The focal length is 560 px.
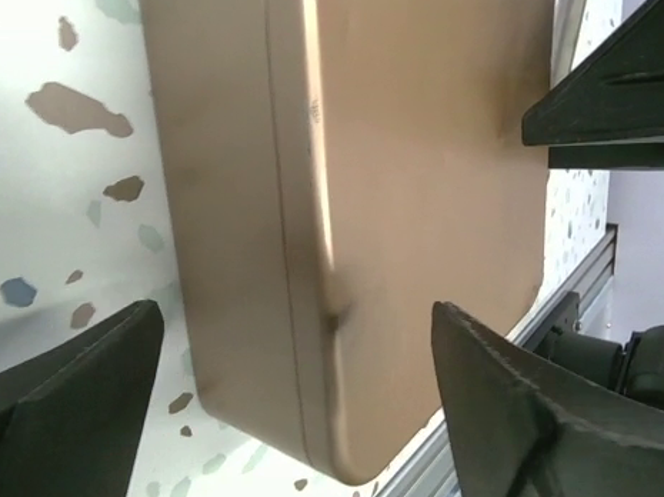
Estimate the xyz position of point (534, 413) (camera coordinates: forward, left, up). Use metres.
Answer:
(0.080, -0.029, -0.023)

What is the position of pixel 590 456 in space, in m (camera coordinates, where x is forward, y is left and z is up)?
(0.064, -0.029, -0.024)

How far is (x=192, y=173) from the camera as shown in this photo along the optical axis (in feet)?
0.545

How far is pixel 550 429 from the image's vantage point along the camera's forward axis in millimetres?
75

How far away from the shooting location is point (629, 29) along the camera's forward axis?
8.12 inches

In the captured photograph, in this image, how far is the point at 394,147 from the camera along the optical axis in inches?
6.50

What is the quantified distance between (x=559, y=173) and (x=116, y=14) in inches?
18.02

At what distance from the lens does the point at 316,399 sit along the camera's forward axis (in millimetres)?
165

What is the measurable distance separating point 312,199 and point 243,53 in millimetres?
41

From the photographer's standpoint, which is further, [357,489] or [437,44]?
[357,489]

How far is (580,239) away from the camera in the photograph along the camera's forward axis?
0.620 metres

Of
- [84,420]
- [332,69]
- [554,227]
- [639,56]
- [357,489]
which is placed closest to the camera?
[84,420]

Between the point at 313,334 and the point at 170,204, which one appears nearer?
the point at 313,334

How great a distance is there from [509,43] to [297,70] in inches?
4.95

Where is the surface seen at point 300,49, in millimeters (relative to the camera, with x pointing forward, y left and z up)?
(131, 8, 48)

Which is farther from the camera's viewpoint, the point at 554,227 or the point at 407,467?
the point at 554,227

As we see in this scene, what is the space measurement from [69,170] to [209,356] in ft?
0.246

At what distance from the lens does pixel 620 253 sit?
0.751 m

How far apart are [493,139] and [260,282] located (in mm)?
119

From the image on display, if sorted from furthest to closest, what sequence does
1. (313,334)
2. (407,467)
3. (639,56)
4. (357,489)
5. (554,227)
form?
(554,227) > (407,467) > (357,489) > (639,56) > (313,334)

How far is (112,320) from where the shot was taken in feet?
0.414

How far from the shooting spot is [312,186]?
0.468ft
